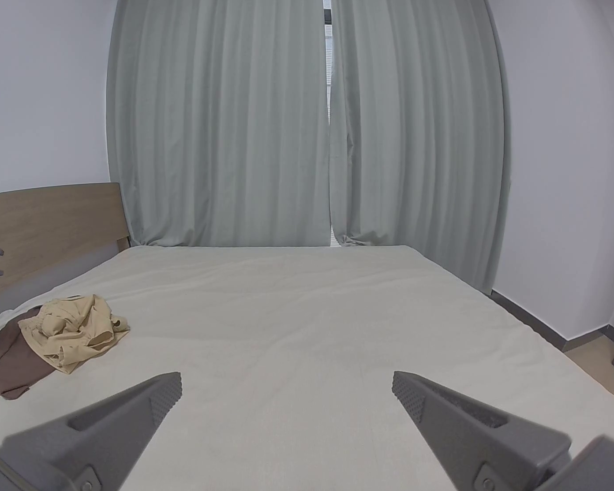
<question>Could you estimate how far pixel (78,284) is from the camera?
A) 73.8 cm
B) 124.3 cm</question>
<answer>A)</answer>
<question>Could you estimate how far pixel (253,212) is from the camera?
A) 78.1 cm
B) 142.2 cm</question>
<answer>B)</answer>
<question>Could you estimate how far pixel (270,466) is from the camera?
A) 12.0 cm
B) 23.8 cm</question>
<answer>B)</answer>
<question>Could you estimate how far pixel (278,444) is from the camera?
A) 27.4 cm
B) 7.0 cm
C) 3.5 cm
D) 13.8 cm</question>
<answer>A)</answer>
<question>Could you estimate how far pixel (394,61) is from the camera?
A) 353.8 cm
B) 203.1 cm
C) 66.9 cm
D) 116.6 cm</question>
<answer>D)</answer>
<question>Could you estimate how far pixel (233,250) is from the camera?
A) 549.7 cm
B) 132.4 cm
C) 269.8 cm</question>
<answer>B)</answer>
